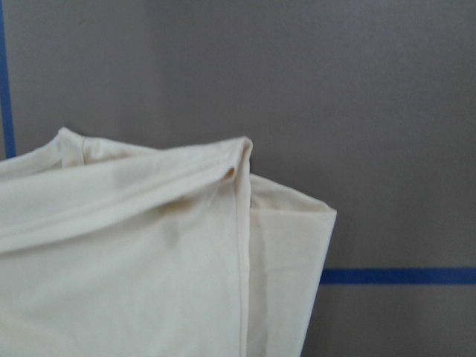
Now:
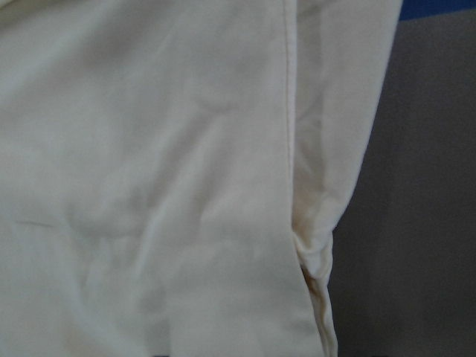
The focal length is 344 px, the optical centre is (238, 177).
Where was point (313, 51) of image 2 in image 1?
[262, 302]
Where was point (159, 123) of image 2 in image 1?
[159, 331]
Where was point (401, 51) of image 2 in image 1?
[320, 307]
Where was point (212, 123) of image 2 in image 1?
[195, 336]
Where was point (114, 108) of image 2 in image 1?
[130, 316]
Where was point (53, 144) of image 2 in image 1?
[86, 330]
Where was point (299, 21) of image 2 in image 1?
[253, 280]
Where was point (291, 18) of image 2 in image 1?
[249, 277]
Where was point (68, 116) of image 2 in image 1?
[98, 316]
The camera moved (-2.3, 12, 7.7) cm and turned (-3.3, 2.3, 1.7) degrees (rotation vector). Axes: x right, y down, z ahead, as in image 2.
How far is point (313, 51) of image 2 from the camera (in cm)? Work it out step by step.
Same point in image 1: (262, 302)
Lens distortion: small
With the camera's turn undone = (262, 302) rotated by (3.3, -2.3, -1.7) degrees = (251, 279)
Disparity in y = 279 - 51 = 228 px
Pixels from centre = 279 - 177 = 102 px
Depth = (focal length * move down - pixels from centre * move ahead) / disparity = (344 * 12 - 102 * 7.7) / 228 = (4128 - 785.4) / 228 = 3342.6 / 228 = 14.7 cm
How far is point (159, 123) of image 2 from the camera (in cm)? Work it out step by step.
Same point in image 1: (159, 331)
Lens distortion: small
With the camera's turn undone = (159, 331) rotated by (3.3, -2.3, -1.7) degrees = (151, 312)
Disparity in y = 312 - 123 = 189 px
Pixels from centre = 312 - 177 = 135 px
Depth = (focal length * move down - pixels from centre * move ahead) / disparity = (344 * 12 - 135 * 7.7) / 189 = (4128 - 1039.5) / 189 = 3088.5 / 189 = 16.3 cm
